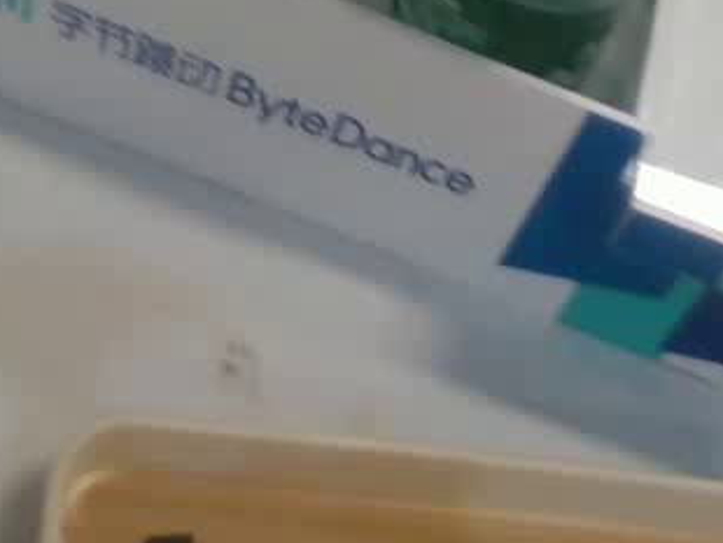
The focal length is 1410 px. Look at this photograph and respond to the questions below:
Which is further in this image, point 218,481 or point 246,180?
point 246,180

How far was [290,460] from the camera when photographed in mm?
361

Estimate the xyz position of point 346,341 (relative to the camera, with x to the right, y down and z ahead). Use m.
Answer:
(-0.004, 0.020, 0.402)

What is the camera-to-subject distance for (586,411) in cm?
41.5

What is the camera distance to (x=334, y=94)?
1.268ft

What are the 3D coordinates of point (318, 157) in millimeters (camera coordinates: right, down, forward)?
(-12, -33, 404)

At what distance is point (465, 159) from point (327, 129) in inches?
1.54

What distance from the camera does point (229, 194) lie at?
1.382 feet

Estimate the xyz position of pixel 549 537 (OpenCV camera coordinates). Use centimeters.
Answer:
(5.0, 7.1, 38.2)

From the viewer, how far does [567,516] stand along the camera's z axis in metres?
0.39

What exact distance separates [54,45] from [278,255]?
88mm

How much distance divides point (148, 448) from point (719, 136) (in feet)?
0.57

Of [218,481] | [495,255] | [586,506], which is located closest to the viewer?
[218,481]

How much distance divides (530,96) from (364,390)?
92 millimetres

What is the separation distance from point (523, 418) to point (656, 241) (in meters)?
0.07

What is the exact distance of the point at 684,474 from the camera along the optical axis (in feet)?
1.35

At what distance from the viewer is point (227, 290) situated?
399mm

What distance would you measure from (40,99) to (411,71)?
113 millimetres

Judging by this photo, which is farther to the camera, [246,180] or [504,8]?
[246,180]

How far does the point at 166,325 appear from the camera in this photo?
1.263 feet

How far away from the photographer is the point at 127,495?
13.67 inches

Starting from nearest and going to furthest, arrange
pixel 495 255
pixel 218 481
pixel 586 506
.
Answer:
pixel 218 481
pixel 586 506
pixel 495 255
